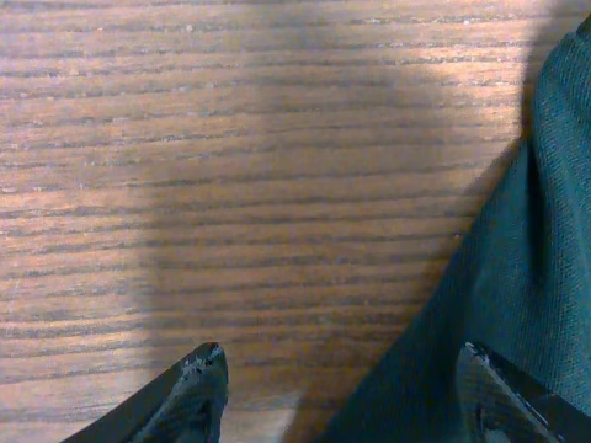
The range from the camera to the dark fabric at x=589, y=283 is 109 mm.
The lateral offset of the dark fabric at x=589, y=283 from the gripper fingertips is 68 mm right.
For the arm to point straight at the dark fabric at x=589, y=283, its up/down shift in the gripper's own frame is 9 mm up.
